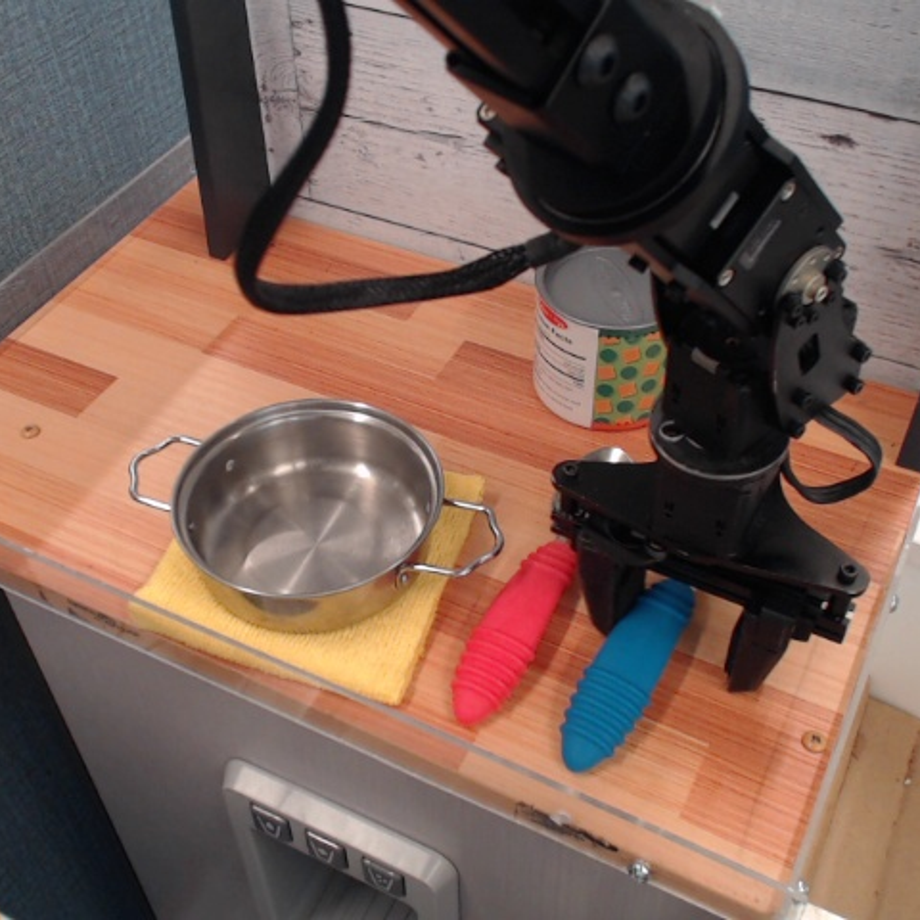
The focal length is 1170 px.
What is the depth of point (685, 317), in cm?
32.7
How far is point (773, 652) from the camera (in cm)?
37.4
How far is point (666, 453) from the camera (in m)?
0.330
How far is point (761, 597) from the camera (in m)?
0.371
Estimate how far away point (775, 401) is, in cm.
30.2
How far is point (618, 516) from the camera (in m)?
0.374
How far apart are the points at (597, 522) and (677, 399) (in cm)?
7.3
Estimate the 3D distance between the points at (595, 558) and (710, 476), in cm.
7.3
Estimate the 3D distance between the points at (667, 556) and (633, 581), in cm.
3.7
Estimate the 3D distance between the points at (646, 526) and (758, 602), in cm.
4.3
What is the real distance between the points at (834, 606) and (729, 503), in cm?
5.4
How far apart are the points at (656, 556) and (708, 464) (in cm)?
6.7
